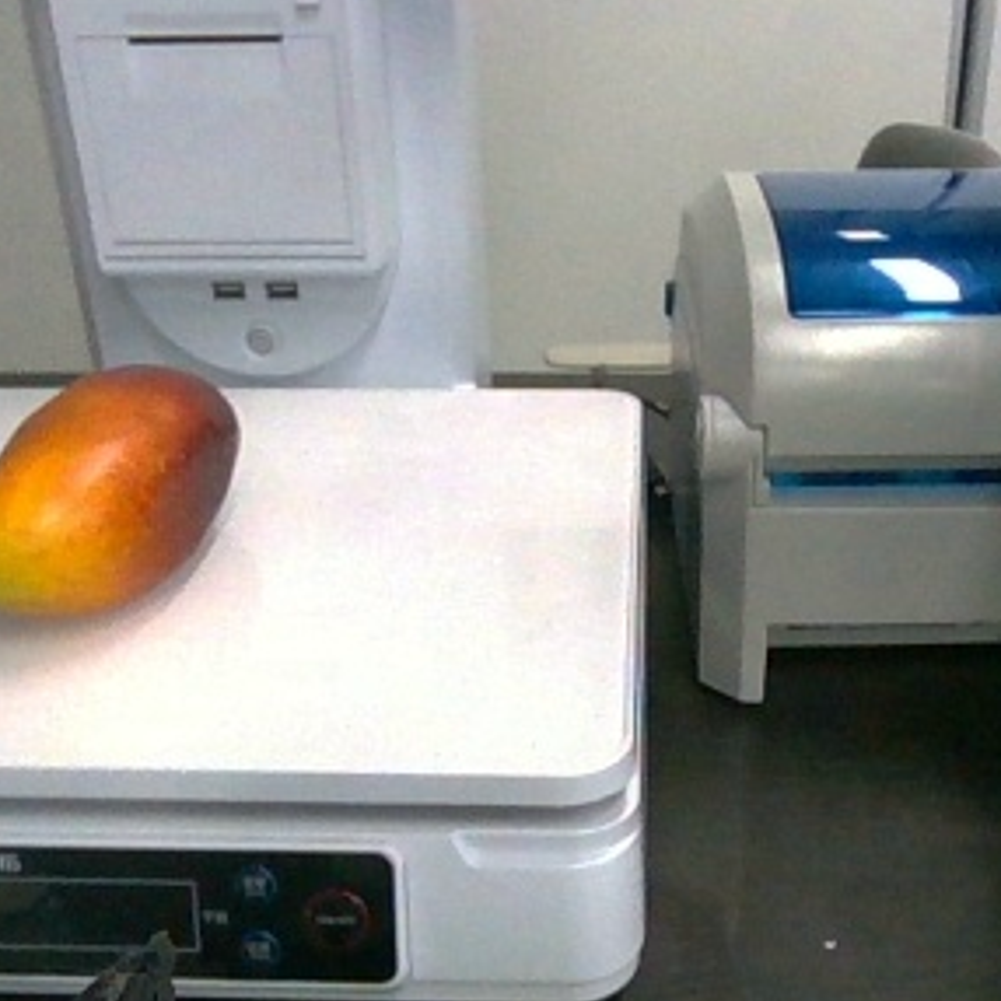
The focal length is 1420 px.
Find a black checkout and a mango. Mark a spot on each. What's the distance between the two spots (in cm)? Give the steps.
Black checkout: at (929, 890), depth ≈ 44.7 cm
Mango: at (92, 488), depth ≈ 39.2 cm
Difference in the image plane ≈ 27.2 cm
Depth difference = 44.7 - 39.2 = 5.5 cm
Distance = √(difference in the image plane² + depth difference²) = √(27.2² + 5.5²) = 27.8 cm
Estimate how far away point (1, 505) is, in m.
0.386
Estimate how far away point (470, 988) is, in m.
0.370
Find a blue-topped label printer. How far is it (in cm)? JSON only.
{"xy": [929, 432], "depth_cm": 48.5}
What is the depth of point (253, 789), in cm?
35.0
